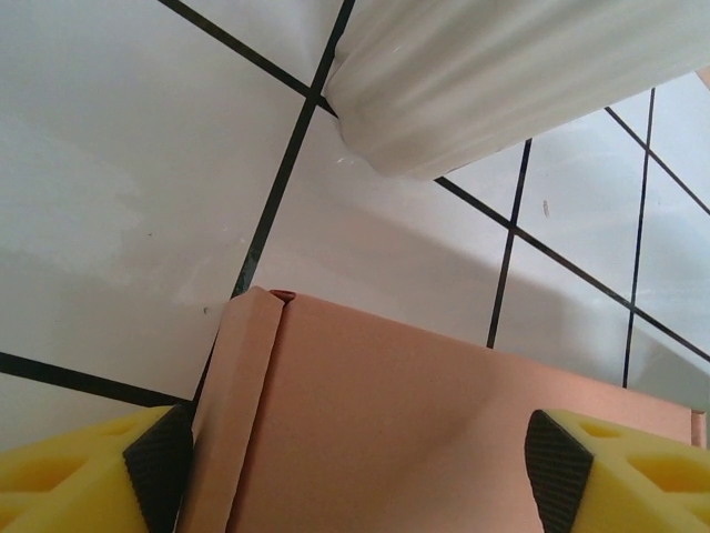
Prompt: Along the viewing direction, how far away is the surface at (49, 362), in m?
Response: It's 0.097 m away.

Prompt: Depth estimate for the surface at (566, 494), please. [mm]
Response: Depth: 78 mm.

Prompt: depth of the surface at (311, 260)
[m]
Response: Close to 0.134 m.

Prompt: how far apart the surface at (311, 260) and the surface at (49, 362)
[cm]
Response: roughly 7.0 cm

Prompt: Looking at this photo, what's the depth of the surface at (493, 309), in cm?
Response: It's about 17.4 cm away.

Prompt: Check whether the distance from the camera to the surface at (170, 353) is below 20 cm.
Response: Yes.

